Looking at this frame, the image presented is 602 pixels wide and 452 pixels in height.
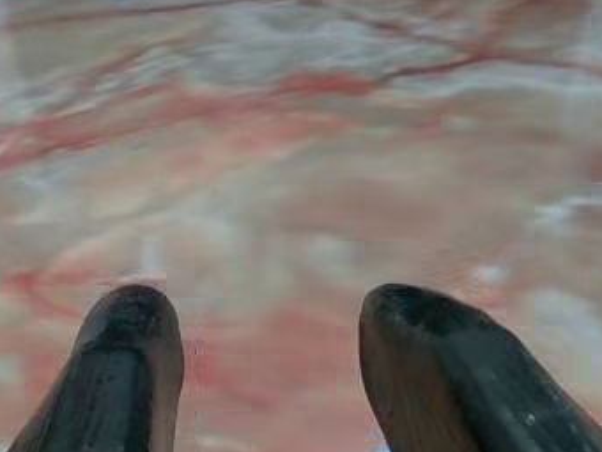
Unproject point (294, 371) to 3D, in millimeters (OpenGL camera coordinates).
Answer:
(-3, -50, -244)

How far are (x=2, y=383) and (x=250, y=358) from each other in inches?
3.42

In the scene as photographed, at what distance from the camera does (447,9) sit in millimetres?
628

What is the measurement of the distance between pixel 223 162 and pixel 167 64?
169 millimetres

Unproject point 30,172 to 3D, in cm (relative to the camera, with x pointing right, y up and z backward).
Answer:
(-14.6, 2.9, -36.9)

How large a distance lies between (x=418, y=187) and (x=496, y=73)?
16.9 cm

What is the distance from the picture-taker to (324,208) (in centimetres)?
33.8

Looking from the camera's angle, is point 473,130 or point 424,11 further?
point 424,11

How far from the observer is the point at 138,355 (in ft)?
0.24

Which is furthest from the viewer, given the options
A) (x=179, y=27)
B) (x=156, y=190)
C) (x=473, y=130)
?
(x=179, y=27)

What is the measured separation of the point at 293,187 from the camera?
357 mm

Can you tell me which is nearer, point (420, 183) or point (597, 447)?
point (597, 447)

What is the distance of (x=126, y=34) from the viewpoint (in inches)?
23.14

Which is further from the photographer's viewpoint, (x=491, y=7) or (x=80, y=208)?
(x=491, y=7)

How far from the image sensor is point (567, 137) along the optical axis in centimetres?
40.8

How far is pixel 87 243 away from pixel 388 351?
0.788ft

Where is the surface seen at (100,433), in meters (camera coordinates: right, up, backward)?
(-0.018, -0.019, -0.061)

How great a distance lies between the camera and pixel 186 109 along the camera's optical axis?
0.44m

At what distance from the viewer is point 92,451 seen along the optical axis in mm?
60

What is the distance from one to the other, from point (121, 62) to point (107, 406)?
0.49 m

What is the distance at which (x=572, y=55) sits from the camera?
0.52m

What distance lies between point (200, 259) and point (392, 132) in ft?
0.52

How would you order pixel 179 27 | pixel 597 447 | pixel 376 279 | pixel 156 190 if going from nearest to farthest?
1. pixel 597 447
2. pixel 376 279
3. pixel 156 190
4. pixel 179 27
